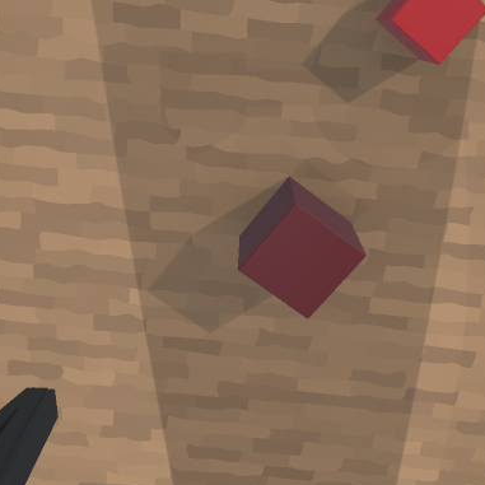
Query: Which is closest to the gripper fingers — the block at <432, 13> or the cube at <299, 248>?
Result: The cube
Query: Would you say the point at <250, 217> is less than 0.21 meters from the gripper's fingertips? Yes or no?
Result: Yes
Query: The point at <217, 315>: left or right of the hand?
Result: Left
